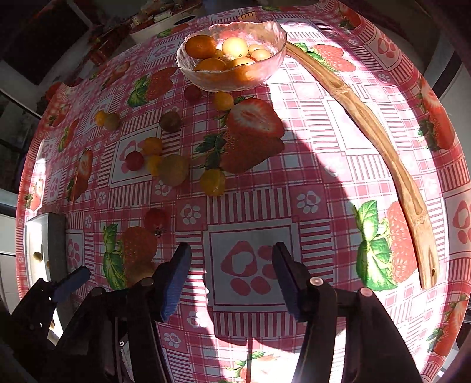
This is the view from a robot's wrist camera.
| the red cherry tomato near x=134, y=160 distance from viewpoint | 16.4 cm |
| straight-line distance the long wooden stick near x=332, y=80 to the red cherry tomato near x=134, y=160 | 23.1 cm |
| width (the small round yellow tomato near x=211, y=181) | 2.0 cm |
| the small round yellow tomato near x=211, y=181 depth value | 13.6 cm |
